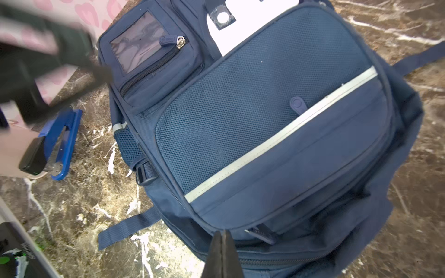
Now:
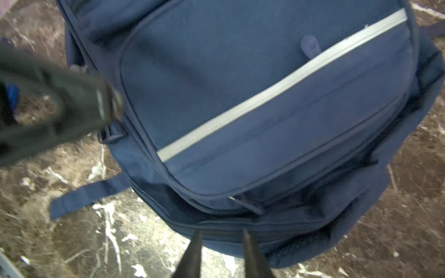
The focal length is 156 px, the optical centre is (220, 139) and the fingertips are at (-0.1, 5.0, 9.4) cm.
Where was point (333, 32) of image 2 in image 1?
[315, 91]
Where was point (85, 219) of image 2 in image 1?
[125, 249]
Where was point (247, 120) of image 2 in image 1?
[253, 166]
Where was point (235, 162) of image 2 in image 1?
[246, 200]
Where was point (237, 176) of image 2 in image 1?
[248, 213]
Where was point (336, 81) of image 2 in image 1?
[322, 130]
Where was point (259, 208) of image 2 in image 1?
[271, 238]
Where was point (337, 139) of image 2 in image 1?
[328, 179]
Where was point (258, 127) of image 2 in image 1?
[261, 171]
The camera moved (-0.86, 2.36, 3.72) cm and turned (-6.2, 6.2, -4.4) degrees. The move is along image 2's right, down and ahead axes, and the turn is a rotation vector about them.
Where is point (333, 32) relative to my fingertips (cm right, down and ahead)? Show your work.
Match in image 1: (315, 91)
Lens distortion: small
Without the rotation = (315, 91) rotated by (6.2, -6.2, 4.4) degrees = (300, 82)
Disparity in y = 82 - 32 = 50 px
Pixels from centre = 82 - 139 = -57 px
Depth = (focal length * move down - pixels from centre * move ahead) / disparity = (156 * 2.36 - (-57) * 3.72) / 50 = (368.16 - (-212.04)) / 50 = 580.2 / 50 = 11.6 cm
Right of the camera ≈ 8.4 cm
Down from the camera ≈ -7.5 cm
From the fingertips = (right, down, depth) - fingertips = (8.4, -7.5, 11.6) - (-0.1, 5.0, 9.4) = (8.5, -12.5, 2.2) cm
Would closing now pinch that exact spot? no
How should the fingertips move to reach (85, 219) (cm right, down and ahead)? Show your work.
Match in image 1: (125, 249)
Lens distortion: small
Without the rotation = (125, 249) rotated by (6.2, -6.2, 4.4) degrees = (100, 224)
Disparity in x = 100 - 85 = 15 px
Pixels from centre = 100 - 220 = -120 px
Depth = (focal length * move right - pixels from centre * move ahead) / disparity = (156 * (-0.86) - (-120) * 3.72) / 15 = (-134.16 - (-446.4)) / 15 = 312.24 / 15 = 20.8 cm
Right of the camera ≈ -18.2 cm
Down from the camera ≈ 10.0 cm
From the fingertips = (right, down, depth) - fingertips = (-18.2, 10.0, 20.8) - (-0.1, 5.0, 9.4) = (-18.1, 5.0, 11.4) cm
Would closing now pinch that exact spot? no
